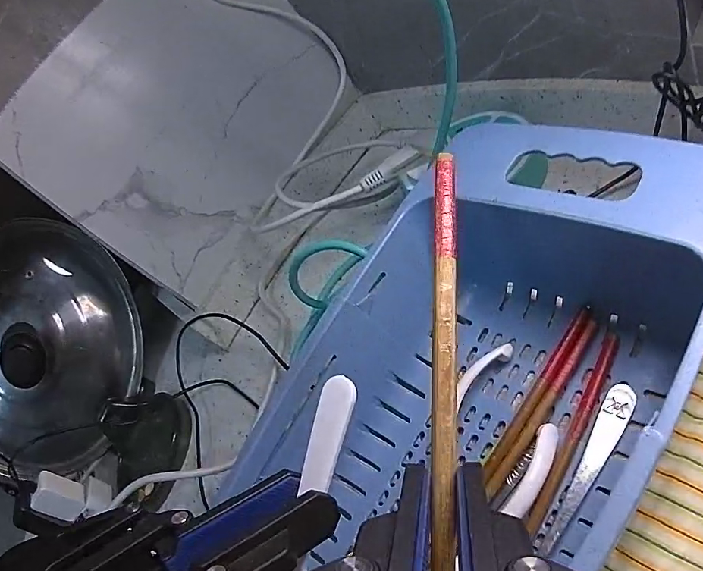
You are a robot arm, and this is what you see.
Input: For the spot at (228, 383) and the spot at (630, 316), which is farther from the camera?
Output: the spot at (228, 383)
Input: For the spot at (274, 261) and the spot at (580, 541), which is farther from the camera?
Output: the spot at (274, 261)
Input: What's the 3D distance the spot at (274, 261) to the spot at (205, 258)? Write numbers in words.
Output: seventy millimetres
